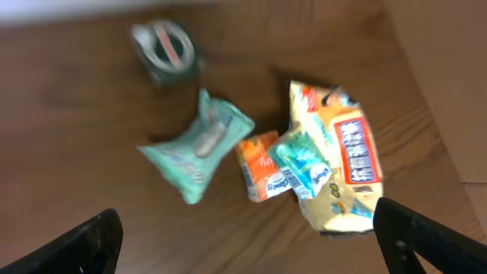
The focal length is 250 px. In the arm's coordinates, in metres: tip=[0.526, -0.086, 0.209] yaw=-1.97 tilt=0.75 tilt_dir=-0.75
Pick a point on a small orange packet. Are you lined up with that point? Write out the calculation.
Small orange packet: pixel (266, 182)
Where the gripper would land if lowered straight down: (185, 210)
Gap right in the picture ≈ 0.087 m
Gap up in the picture ≈ 0.032 m
Picture right, in the arm's axes = (cos(yaw), sin(yaw)) = (cos(-1.97), sin(-1.97)) = (-0.389, -0.921)
Picture up, in the arm's axes = (-sin(yaw), cos(yaw)) = (0.921, -0.389)
Move = gap right × picture right + gap up × picture up = 0.087 × (-0.389, -0.921) + 0.032 × (0.921, -0.389) = (-0.004, -0.093) m
New position = tip + move = (0.526, -0.086) + (-0.004, -0.093) = (0.522, -0.179) m
Distance to move = √((-0.004)² + (-0.093)²) = 0.093 m
Lined up (within 0.02 m)? 0.093 ≥ 0.02, so no
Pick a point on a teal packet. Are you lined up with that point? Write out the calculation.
Teal packet: pixel (186, 157)
Where the gripper would land if lowered straight down: (185, 210)
Gap right in the picture ≈ -0.007 m
Gap up in the picture ≈ 0.056 m
Picture right, in the arm's axes = (cos(yaw), sin(yaw)) = (cos(-1.97), sin(-1.97)) = (-0.389, -0.921)
Picture up, in the arm's axes = (-sin(yaw), cos(yaw)) = (0.921, -0.389)
Move = gap right × picture right + gap up × picture up = -0.007 × (-0.389, -0.921) + 0.056 × (0.921, -0.389) = (0.054, -0.015) m
New position = tip + move = (0.526, -0.086) + (0.054, -0.015) = (0.580, -0.101) m
Distance to move = √(0.054² + (-0.015)²) = 0.056 m
Lined up (within 0.02 m)? 0.056 ≥ 0.02, so no
